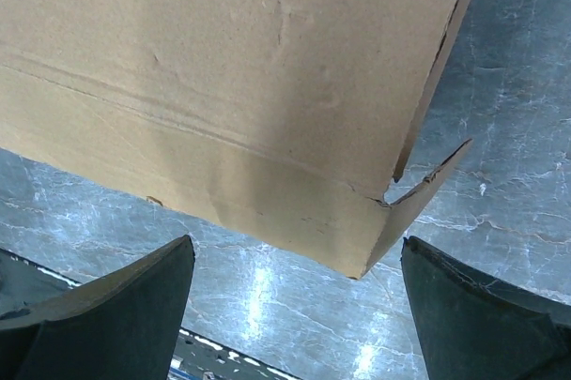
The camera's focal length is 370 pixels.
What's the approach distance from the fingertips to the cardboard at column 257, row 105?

1.4 cm

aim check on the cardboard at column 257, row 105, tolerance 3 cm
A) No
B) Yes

A

